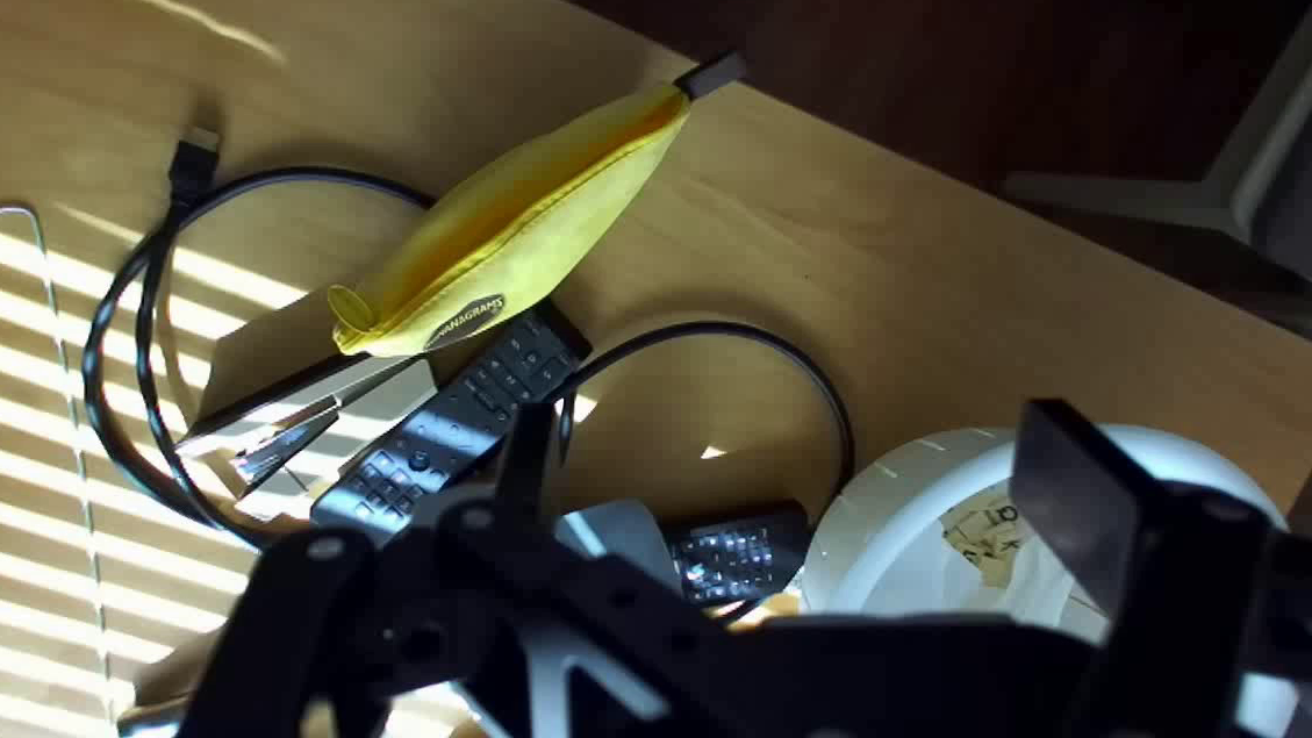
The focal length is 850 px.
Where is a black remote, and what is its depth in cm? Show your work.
Position in the image: (442, 439)
Edge pixels: (425, 403), (477, 463)
Size in pixels = √((477 - 425)² + (463 - 403)²) = 79 px
True size ≈ 4.5 cm
Distance from the camera = focal length · true size / size in pixels = 850 · 4.5 / 79 = 48.4 cm
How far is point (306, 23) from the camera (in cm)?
44.5
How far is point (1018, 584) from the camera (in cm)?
45.5
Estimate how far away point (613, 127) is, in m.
0.42
